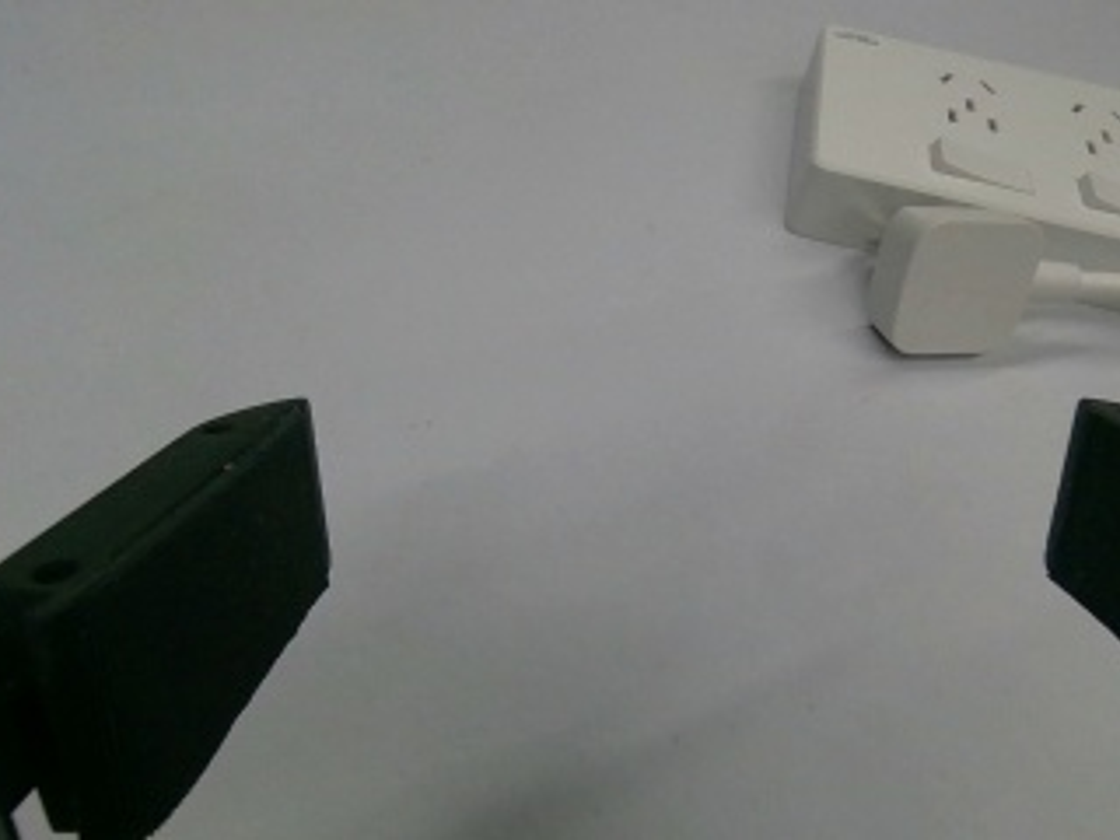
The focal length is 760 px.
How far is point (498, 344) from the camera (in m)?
0.188
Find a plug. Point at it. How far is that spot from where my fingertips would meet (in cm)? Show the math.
Where the fingertips would meet: at (705, 433), depth ≈ 11.2 cm
Plug: at (960, 253), depth ≈ 18.4 cm
Forward = object depth - fingertip depth = 18.4 - 11.2 = 7.2 cm
Right of the fingertips ≈ 6.9 cm
Down from the fingertips ≈ -4.3 cm
Distance = sqrt(forward^2 + right^2 + down^2) = sqrt(7.2^2 + 6.9^2 + (-4.3)^2) = 10.9 cm
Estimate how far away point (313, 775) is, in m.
0.128
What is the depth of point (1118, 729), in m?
0.150
